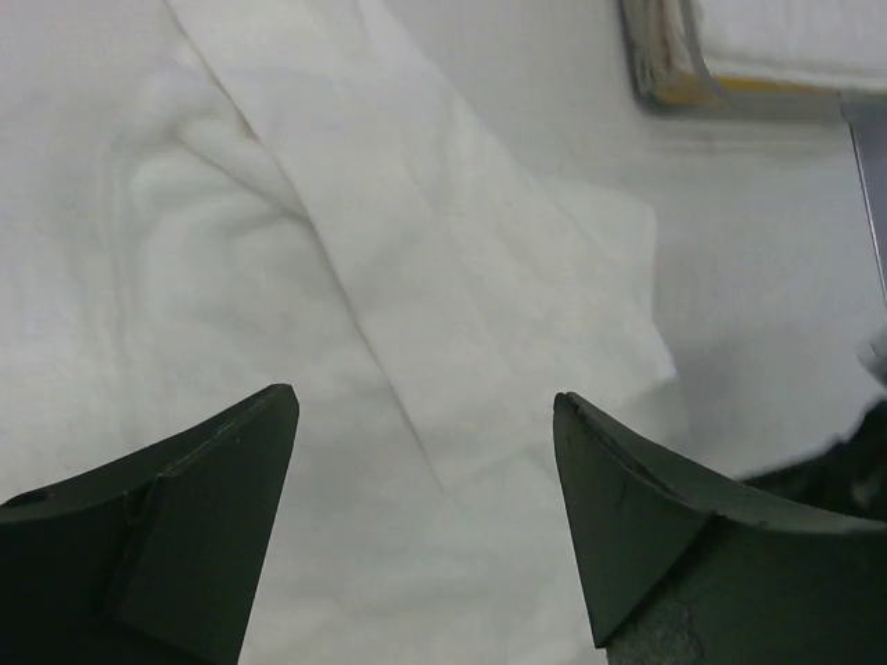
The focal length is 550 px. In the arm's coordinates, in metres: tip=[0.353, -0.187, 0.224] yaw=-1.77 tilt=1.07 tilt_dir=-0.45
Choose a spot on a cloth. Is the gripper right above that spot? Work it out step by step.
Cloth: at (319, 227)
Where the gripper would land: (300, 403)
Error right in the image ≈ 0.007 m
Error up in the image ≈ 0.113 m
Image right, in the arm's axes = (cos(yaw), sin(yaw)) = (cos(-1.77), sin(-1.77)) = (-0.198, -0.980)
Image up, in the arm's axes = (-sin(yaw), cos(yaw)) = (0.980, -0.198)
Move = error right × image right + error up × image up = 0.007 × (-0.198, -0.980) + 0.113 × (0.980, -0.198) = (0.109, -0.029) m
Goal = tip + move = (0.353, -0.187) + (0.109, -0.029) = (0.462, -0.216) m
Distance to move = √(0.109² + (-0.029)²) = 0.113 m
Lined up (within 0.02 m)? 0.113 ≥ 0.02, so no
